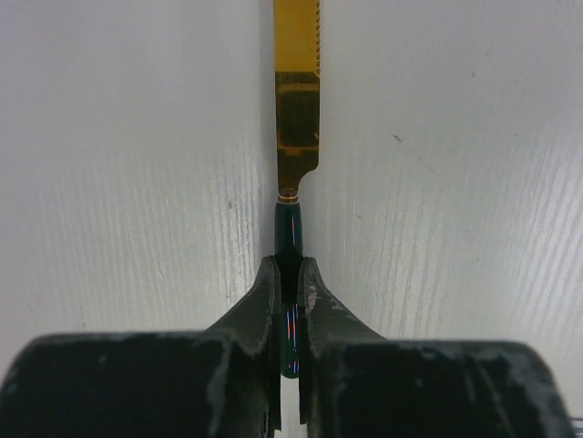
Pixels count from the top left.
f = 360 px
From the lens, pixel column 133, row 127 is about 138 mm away.
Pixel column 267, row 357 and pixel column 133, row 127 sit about 109 mm from each other.
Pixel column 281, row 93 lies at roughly 128 mm from the camera.
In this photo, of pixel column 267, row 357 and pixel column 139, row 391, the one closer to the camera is pixel column 139, row 391.
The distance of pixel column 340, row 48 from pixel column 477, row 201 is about 80 mm.
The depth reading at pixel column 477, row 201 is 142 mm.
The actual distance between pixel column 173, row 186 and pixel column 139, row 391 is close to 123 mm.
